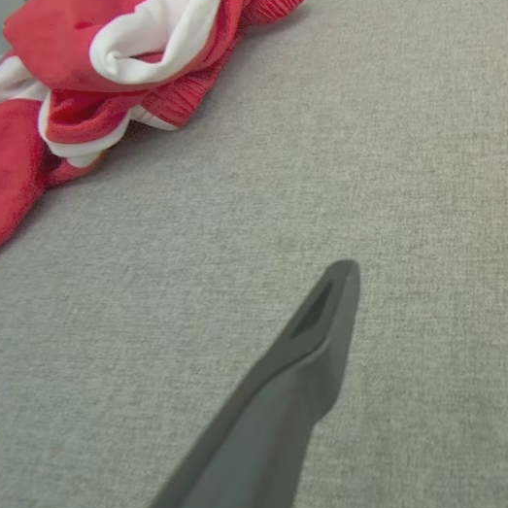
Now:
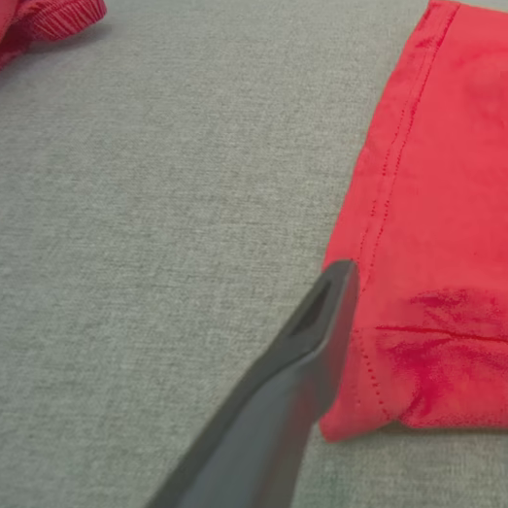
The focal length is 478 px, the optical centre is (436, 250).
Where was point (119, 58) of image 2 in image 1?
[333, 30]
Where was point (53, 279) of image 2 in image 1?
[366, 213]
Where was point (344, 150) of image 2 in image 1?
out of view
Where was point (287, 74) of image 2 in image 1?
[492, 22]
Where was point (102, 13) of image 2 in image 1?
out of view
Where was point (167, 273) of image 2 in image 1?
[462, 200]
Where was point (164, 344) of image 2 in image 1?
[484, 257]
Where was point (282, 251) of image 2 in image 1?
out of view
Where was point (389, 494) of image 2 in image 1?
out of view
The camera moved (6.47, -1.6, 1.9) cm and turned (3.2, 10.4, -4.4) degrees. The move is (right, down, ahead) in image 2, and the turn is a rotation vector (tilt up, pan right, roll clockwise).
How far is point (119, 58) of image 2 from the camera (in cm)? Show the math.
Match in image 1: (333, 30)
Lens distortion: too large to triangulate
Depth ≈ 23.6 cm
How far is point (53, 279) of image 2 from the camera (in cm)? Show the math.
Match in image 1: (366, 213)
Lens distortion: too large to triangulate
Depth ≈ 14.6 cm
